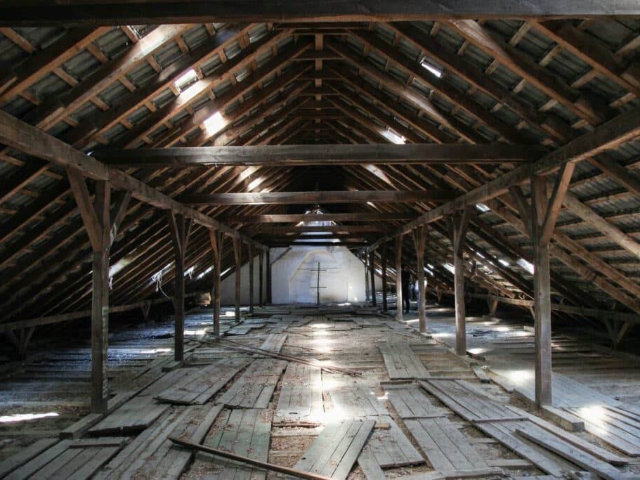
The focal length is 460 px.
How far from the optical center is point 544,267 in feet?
20.2

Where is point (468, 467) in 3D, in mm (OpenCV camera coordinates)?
(1377, 2104, 4274)

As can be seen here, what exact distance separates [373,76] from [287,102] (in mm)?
2374

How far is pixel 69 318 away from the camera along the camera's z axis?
1029cm

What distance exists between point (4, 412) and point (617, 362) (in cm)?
1073

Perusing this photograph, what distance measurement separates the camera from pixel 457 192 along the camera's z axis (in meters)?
9.58

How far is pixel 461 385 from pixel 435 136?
4029 millimetres

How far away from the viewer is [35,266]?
7.49 metres

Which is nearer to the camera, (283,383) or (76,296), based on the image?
(283,383)

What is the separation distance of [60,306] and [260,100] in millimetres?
6470

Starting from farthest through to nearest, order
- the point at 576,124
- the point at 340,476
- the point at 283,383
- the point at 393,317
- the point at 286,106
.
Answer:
the point at 393,317 → the point at 286,106 → the point at 283,383 → the point at 576,124 → the point at 340,476

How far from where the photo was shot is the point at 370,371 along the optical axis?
8.54m

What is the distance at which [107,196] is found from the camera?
20.6 feet

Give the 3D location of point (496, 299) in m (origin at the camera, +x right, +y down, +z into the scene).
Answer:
(5.88, 1.97, 15.43)

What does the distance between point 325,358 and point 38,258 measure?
5.61 meters

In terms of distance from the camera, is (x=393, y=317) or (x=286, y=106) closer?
(x=286, y=106)

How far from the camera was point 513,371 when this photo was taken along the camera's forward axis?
8456mm

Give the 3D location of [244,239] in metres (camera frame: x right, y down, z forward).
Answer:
(-2.91, -0.03, 17.92)

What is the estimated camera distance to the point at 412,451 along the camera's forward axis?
470 cm

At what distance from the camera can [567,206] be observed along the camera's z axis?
6584 millimetres

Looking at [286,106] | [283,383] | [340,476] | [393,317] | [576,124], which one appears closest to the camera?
[340,476]

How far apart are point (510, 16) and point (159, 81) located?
3.96m
